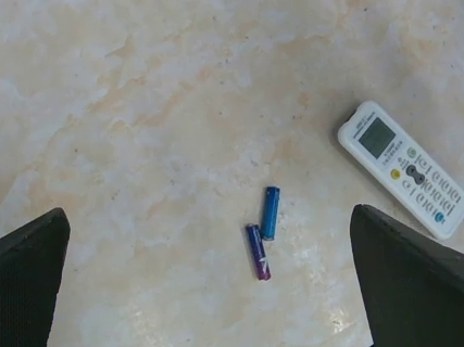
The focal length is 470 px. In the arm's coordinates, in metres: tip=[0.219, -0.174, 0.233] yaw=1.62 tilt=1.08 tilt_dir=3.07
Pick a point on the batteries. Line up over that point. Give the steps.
Batteries: pixel (271, 213)
Spot straight below the gripper: (150, 236)
Gap right in the picture ≈ 0.094 m
Gap up in the picture ≈ 0.019 m
Picture right, in the arm's axes = (cos(yaw), sin(yaw)) = (cos(1.62), sin(1.62)) = (-0.049, 0.999)
Picture up, in the arm's axes = (-sin(yaw), cos(yaw)) = (-0.999, -0.049)
Move = gap right × picture right + gap up × picture up = 0.094 × (-0.049, 0.999) + 0.019 × (-0.999, -0.049) = (-0.024, 0.093) m
Target = tip + move = (0.219, -0.174) + (-0.024, 0.093) = (0.195, -0.081) m
Distance to move = √((-0.024)² + 0.093²) = 0.096 m
Already lined up (within 0.02 m)? 0.096 ≥ 0.02, so no
